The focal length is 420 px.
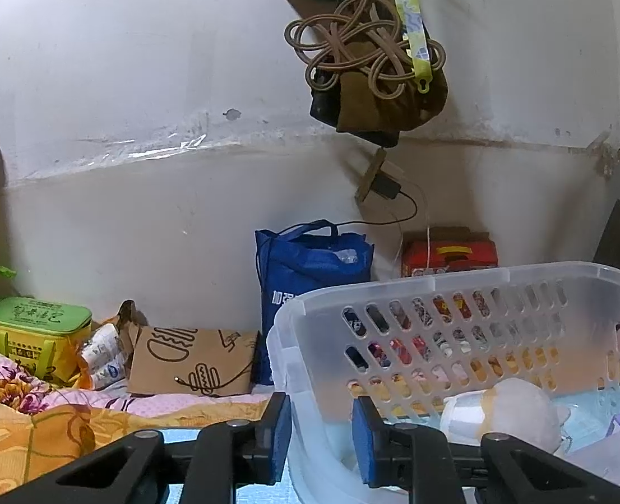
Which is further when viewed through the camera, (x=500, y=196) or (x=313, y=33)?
(x=500, y=196)

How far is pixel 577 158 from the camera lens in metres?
1.086

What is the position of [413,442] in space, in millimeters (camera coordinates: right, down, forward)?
(25, 46, 91)

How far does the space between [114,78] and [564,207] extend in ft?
4.277

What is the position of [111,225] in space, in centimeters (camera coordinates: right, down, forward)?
(-49.0, -7.8, 95.9)

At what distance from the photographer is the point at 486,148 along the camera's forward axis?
1049 millimetres

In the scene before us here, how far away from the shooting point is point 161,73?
896mm

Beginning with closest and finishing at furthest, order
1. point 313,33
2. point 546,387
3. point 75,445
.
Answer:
point 546,387, point 75,445, point 313,33

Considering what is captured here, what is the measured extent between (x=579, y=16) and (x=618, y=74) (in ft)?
0.787

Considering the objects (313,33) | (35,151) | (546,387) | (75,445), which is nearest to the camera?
(546,387)

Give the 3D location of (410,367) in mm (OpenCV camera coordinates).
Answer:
(71, 80, 281)

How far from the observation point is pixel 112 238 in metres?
0.965

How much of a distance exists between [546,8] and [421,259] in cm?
88.6

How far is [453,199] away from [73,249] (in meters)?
0.999

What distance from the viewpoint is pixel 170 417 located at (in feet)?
2.488

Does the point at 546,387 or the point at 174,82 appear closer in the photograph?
the point at 546,387

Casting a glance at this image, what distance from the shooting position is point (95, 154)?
915 millimetres

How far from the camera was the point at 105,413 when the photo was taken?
28.37 inches

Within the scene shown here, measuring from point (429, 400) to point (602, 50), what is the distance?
1.371 m

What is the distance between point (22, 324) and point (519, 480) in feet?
3.520

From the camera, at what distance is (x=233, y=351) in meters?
1.005

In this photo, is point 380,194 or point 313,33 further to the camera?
point 380,194

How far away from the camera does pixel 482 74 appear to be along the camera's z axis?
99.7 centimetres
